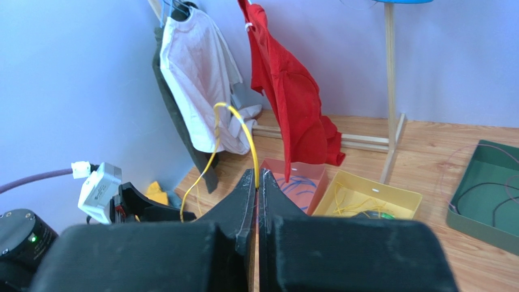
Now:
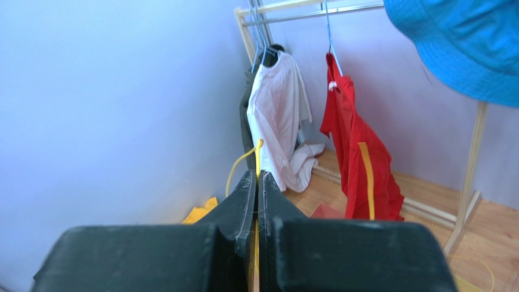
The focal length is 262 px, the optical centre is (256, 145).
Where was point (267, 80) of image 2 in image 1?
[180, 34]
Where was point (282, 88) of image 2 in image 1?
[201, 46]
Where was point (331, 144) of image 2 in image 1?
[266, 103]
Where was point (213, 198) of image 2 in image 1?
[154, 183]
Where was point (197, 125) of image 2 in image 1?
[115, 103]
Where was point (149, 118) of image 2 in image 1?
[50, 101]
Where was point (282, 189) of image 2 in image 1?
[220, 149]
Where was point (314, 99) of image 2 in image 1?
[240, 58]
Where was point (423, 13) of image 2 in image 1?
out of view
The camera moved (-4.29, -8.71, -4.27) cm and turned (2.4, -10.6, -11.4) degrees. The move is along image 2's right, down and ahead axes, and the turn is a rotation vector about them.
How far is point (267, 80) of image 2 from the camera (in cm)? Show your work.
In image 1: (180, 34)
Lens distortion: small
With the camera's turn undone = (180, 34) rotated by (-2.4, 10.6, 11.4) degrees = (252, 42)
Shift in y = 42 - 80 = -38 px
Pixels from centre = 42 - 145 = -103 px
Depth = (focal length * move down - pixels from centre * move ahead) / shift = (262 * (-8.71) - (-103) * (-4.27)) / (-38) = (-2282.02 - 439.81) / (-38) = -2721.83 / (-38) = 71.6 cm
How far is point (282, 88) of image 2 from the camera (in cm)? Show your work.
In image 1: (201, 46)
Lens distortion: small
With the camera's turn undone = (201, 46) rotated by (-2.4, 10.6, 11.4) degrees = (269, 56)
Shift in y = 56 - 88 = -32 px
Pixels from centre = 56 - 145 = -89 px
Depth = (focal length * move down - pixels from centre * move ahead) / shift = (262 * (-8.71) - (-89) * (-4.27)) / (-32) = (-2282.02 - 380.03) / (-32) = -2662.05 / (-32) = 83.2 cm
